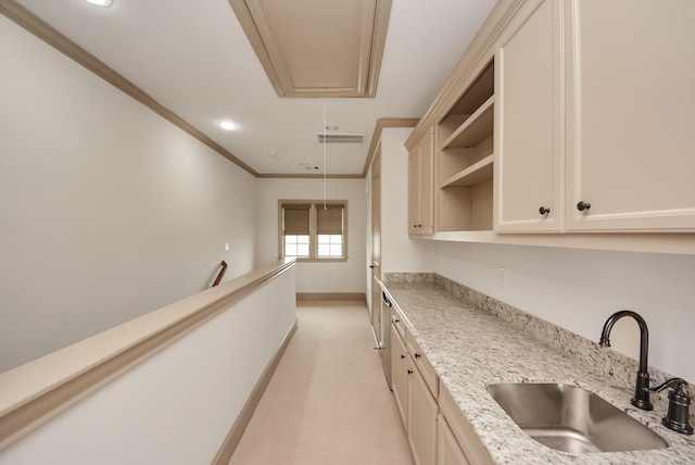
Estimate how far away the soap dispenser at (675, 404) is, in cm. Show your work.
Endpoints: (668, 379), (690, 435)
Real size ≈ 17.5 cm
Apparent size = √((690 − 668)² + (435 − 379)²) = 60 px
Focal length ≈ 260 px
Depth = focal length × real size ÷ apparent size = 260 × 17.5 ÷ 60 = 75.8 cm
